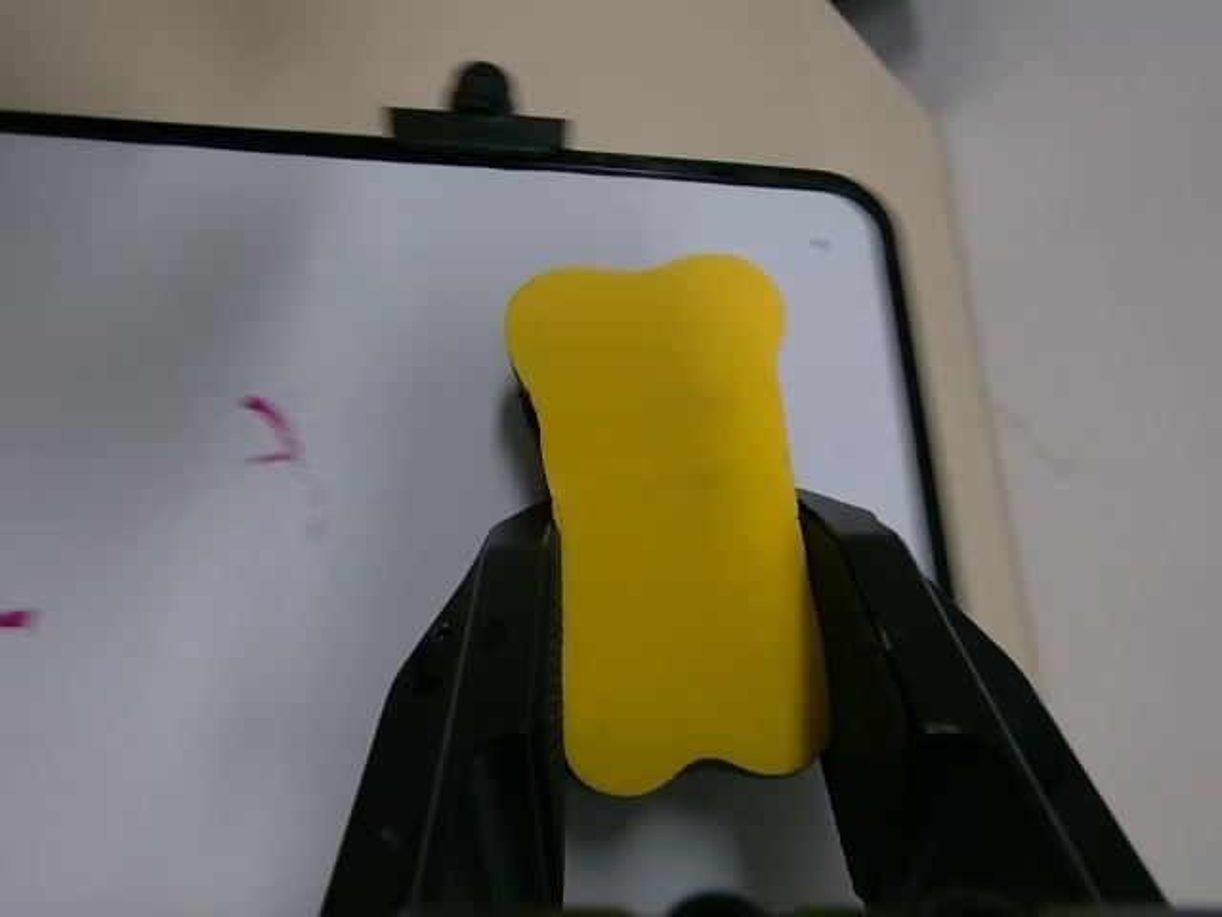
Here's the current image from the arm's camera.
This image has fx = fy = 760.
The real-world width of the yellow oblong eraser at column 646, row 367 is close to 2.9 cm.
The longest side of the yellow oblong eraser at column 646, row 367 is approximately 6.2 cm.
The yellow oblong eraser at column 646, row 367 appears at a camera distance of 9.7 cm.
